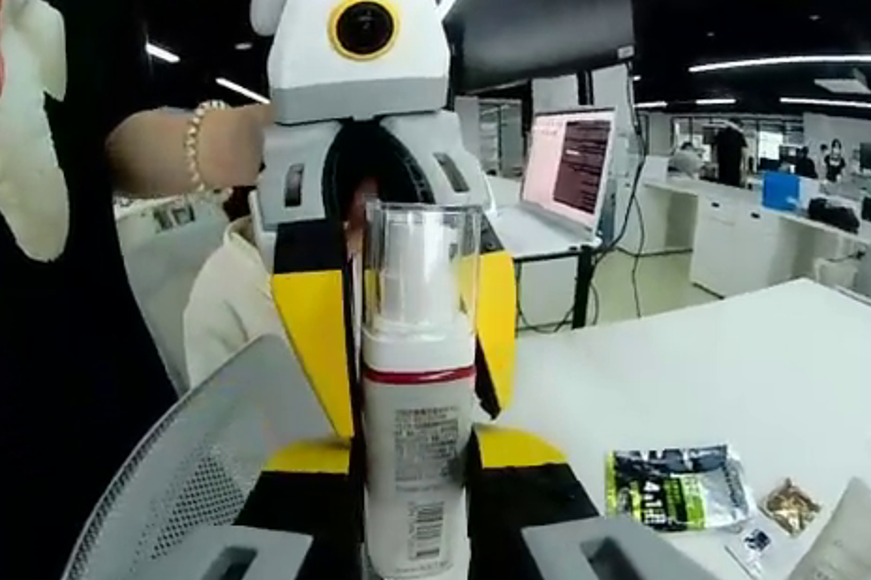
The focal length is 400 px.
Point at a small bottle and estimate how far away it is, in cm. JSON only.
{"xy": [421, 246], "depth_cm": 8.9}
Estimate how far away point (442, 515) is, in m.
0.090
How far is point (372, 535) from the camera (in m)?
0.091
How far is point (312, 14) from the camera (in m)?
0.127
